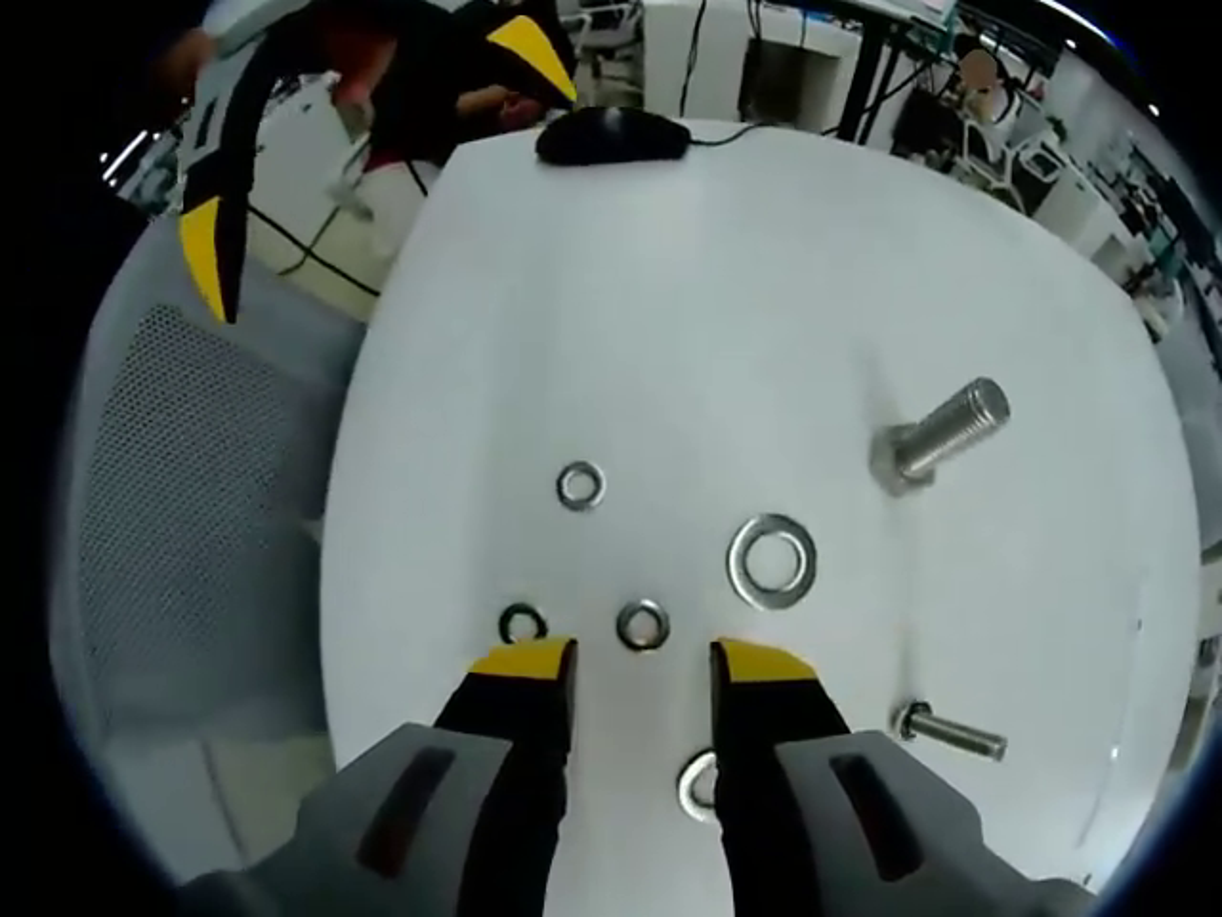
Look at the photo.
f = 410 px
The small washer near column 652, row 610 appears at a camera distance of five inches.
